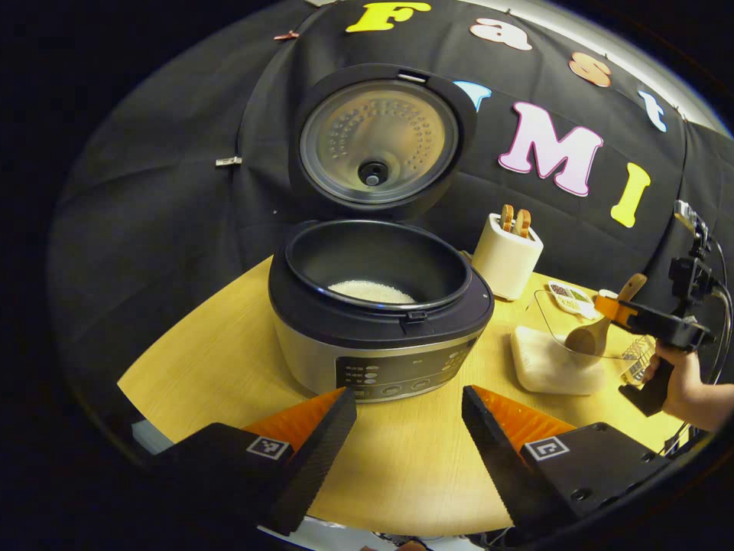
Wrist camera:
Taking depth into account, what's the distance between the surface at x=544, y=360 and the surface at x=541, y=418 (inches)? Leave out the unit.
11
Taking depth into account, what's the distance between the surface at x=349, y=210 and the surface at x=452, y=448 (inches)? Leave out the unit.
14
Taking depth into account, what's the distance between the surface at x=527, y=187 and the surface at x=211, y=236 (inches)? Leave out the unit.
42
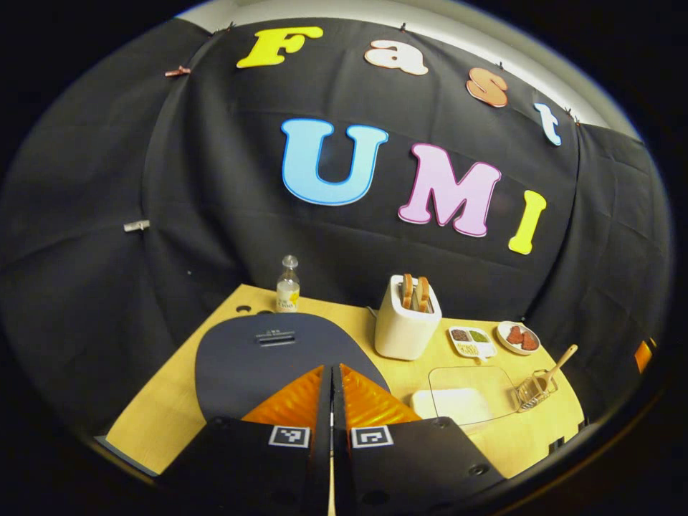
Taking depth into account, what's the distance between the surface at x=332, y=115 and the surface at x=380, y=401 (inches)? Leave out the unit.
30
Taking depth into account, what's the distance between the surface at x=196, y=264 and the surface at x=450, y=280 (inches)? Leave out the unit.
37
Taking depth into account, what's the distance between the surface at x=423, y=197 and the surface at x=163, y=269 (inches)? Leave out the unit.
38
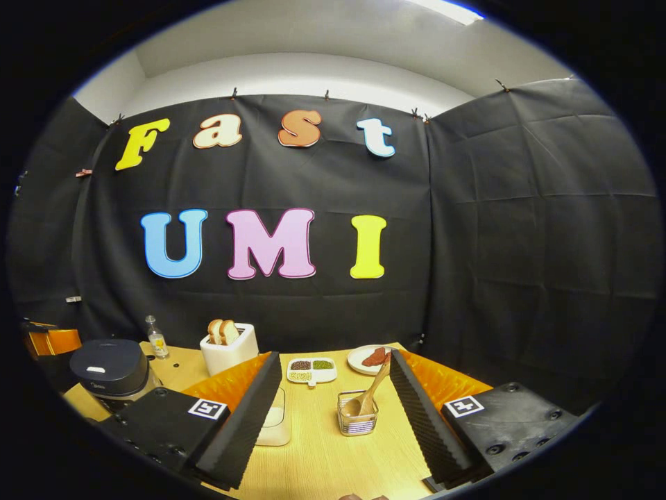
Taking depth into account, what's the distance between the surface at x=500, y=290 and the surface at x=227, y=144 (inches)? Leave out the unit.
53
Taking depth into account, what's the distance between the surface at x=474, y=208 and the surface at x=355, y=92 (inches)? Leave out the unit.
43
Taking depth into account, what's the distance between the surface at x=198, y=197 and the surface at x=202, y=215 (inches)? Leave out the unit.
4
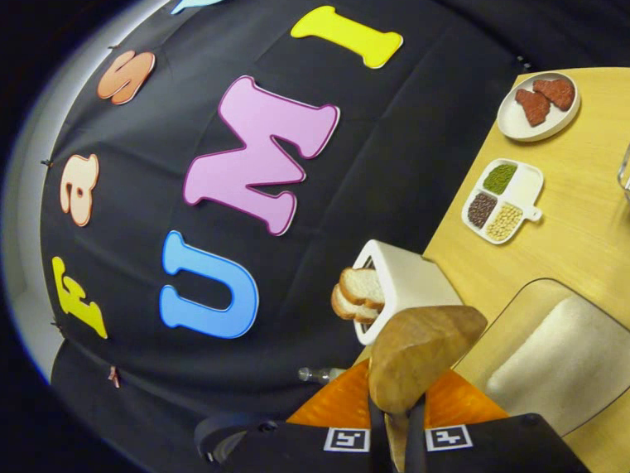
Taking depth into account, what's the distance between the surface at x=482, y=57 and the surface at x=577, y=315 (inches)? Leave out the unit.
32
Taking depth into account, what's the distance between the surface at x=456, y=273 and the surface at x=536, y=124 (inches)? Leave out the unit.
15
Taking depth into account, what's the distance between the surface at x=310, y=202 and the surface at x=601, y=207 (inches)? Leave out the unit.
23
